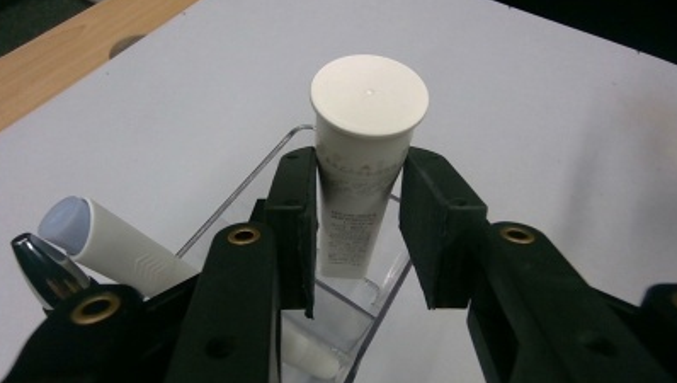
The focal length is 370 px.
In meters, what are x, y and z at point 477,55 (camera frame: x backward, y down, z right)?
(-0.332, -0.122, 0.124)

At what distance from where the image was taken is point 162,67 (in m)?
0.293

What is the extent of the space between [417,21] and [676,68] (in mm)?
240

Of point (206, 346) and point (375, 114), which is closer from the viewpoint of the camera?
point (206, 346)

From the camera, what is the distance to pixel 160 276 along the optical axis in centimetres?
8.9

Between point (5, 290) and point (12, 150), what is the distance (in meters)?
0.098

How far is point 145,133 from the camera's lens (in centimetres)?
25.7

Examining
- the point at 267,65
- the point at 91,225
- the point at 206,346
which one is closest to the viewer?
the point at 206,346

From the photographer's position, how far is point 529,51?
0.340 metres

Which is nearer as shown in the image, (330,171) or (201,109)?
(330,171)

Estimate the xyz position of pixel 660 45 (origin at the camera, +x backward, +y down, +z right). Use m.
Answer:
(-0.447, -0.176, 0.387)

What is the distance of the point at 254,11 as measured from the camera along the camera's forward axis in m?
0.342

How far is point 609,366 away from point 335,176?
68 mm

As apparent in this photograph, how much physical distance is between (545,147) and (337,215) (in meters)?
0.231

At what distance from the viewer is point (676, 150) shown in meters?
0.288

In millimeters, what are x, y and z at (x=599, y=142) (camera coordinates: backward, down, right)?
(-287, -38, 202)

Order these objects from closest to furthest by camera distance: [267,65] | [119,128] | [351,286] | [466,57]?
[351,286] → [119,128] → [267,65] → [466,57]

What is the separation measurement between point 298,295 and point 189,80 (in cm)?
25.9

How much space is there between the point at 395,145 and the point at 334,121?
1.6 centimetres

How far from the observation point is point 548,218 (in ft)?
0.810

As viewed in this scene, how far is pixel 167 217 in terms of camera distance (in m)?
0.225

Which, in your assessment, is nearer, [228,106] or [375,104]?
[375,104]

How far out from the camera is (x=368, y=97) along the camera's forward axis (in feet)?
0.286
